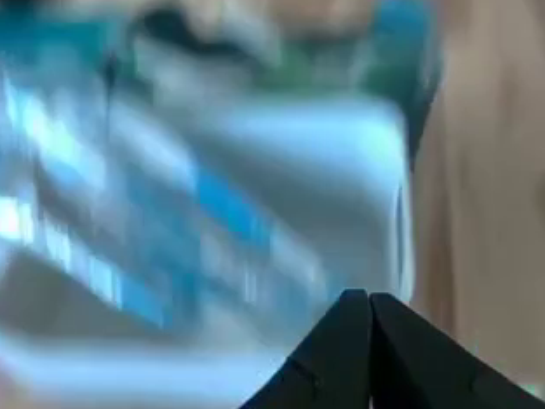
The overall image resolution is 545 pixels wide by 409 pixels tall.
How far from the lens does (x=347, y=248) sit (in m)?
0.32

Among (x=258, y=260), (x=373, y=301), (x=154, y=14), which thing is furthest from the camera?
(x=154, y=14)

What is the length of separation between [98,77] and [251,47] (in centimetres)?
11.4

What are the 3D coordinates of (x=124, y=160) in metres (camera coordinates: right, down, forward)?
(-0.075, -0.022, 0.297)

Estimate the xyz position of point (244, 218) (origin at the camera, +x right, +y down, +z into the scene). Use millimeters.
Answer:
(-14, 7, 288)

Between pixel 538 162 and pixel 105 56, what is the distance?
0.937 feet

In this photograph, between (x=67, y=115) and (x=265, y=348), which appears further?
(x=67, y=115)

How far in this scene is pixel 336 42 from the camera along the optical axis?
405 mm

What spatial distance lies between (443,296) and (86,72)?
0.31 meters

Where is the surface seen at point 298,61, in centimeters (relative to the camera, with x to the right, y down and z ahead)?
(1.8, -9.7, 38.8)

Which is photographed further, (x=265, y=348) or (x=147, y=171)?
(x=147, y=171)

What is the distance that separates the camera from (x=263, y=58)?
0.40 m

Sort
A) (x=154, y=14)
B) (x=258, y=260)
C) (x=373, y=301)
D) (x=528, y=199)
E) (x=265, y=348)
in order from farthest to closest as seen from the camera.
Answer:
(x=154, y=14), (x=528, y=199), (x=258, y=260), (x=265, y=348), (x=373, y=301)

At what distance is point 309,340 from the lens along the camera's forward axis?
0.272ft

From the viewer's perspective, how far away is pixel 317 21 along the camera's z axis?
529 mm

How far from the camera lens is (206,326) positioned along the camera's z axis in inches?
10.10

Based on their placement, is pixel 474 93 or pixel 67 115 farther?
pixel 474 93

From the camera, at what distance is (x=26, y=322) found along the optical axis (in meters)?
0.24

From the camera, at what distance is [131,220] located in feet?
0.93

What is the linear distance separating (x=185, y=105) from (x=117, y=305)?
119 mm

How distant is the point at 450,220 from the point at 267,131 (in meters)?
0.13

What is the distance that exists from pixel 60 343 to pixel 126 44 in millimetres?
198

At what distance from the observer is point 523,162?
36.5cm
